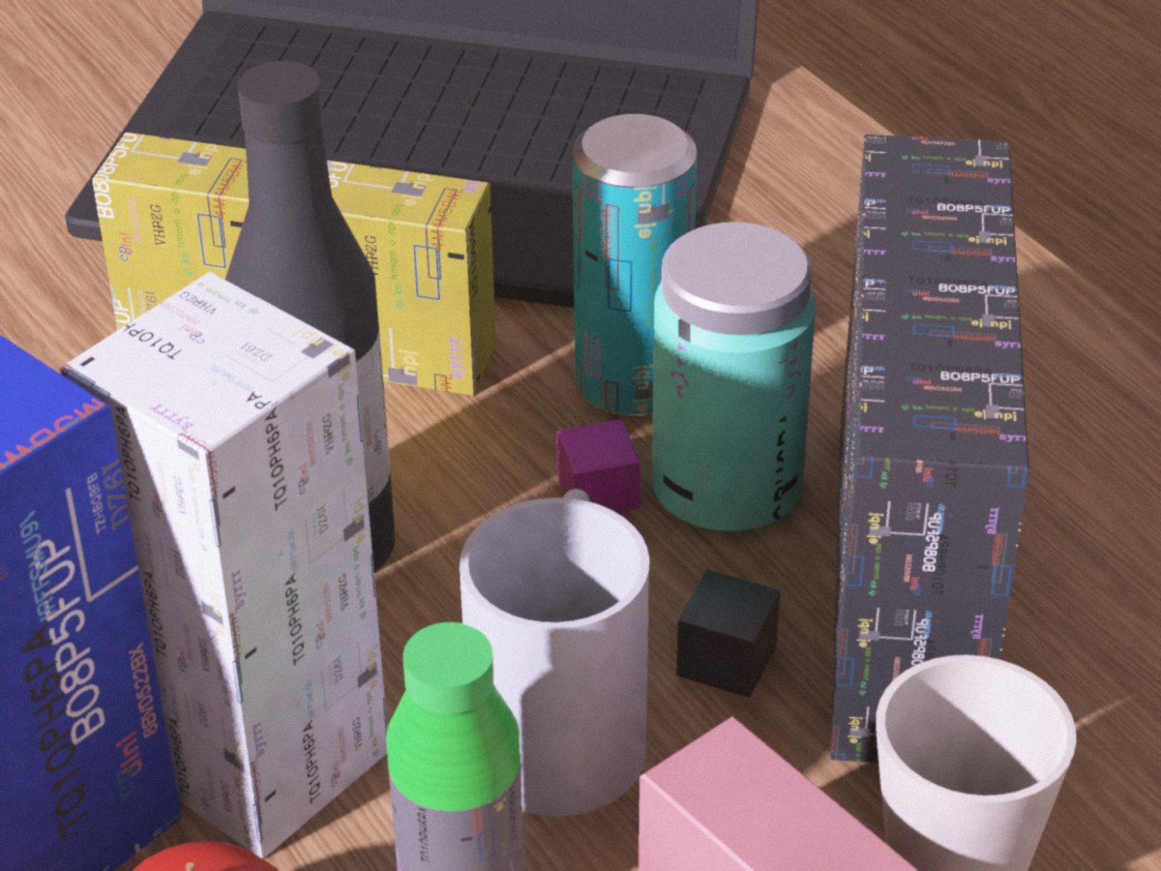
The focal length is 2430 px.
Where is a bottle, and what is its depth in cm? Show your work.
Pixel: (455, 759)
Endpoints: (387, 749), (518, 745)
Size in pixels = sqrt((518 - 387)**2 + (749 - 745)**2) = 131 px
Physical size ~ 4.5 cm
Distance = focal length * physical size / size in pixels = 2430 * 4.5 / 131 = 83.5 cm
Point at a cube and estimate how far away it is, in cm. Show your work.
Pixel: (728, 633)
Endpoints: (711, 685), (743, 579)
Size in pixels = sqrt((743 - 711)**2 + (685 - 579)**2) = 111 px
Physical size ~ 4.4 cm
Distance = focal length * physical size / size in pixels = 2430 * 4.4 / 111 = 96.3 cm
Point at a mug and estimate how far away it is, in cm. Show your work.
Pixel: (569, 664)
Endpoints: (550, 499), (568, 815)
Size in pixels = sqrt((568 - 550)**2 + (815 - 499)**2) = 317 px
Physical size ~ 12.1 cm
Distance = focal length * physical size / size in pixels = 2430 * 12.1 / 317 = 92.8 cm
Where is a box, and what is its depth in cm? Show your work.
Pixel: (249, 552)
Endpoints: (142, 591), (369, 528)
Size in pixels = sqrt((369 - 142)**2 + (591 - 528)**2) = 236 px
Physical size ~ 8.3 cm
Distance = focal length * physical size / size in pixels = 2430 * 8.3 / 236 = 85.5 cm
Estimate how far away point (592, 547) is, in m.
0.921
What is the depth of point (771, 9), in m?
2.606
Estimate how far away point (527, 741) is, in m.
0.901
